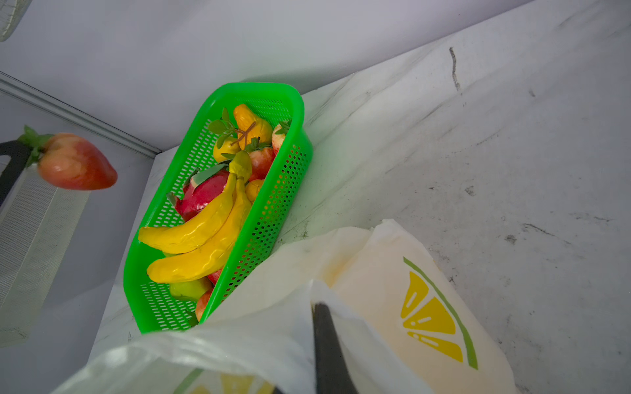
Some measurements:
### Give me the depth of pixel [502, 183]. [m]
0.228 meters

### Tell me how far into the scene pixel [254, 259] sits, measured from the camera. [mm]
302 millimeters

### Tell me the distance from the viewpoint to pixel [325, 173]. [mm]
348 millimeters

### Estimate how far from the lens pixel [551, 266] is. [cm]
19.2 centimeters

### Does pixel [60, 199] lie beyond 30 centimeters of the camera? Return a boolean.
true

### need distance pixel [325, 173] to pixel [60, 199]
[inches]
22.1 inches

